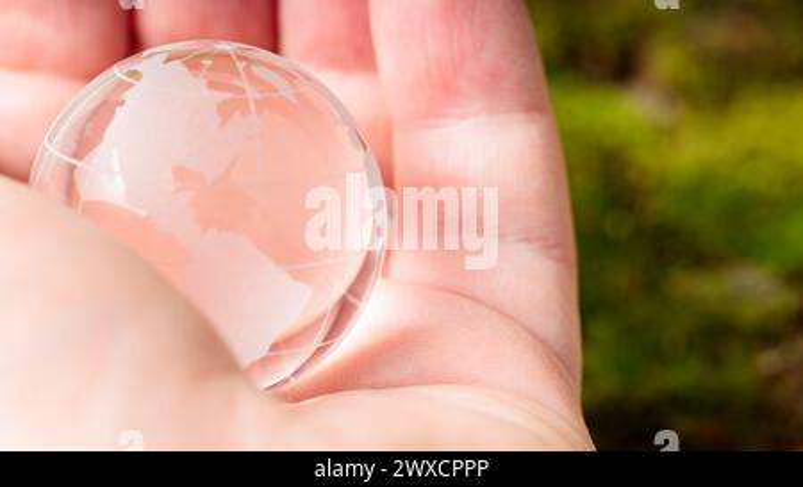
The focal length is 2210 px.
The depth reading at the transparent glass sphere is 30.6 centimeters.
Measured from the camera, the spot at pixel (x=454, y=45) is 35.5 centimeters away.
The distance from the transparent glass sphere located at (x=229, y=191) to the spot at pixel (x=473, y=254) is 4.6 centimeters.
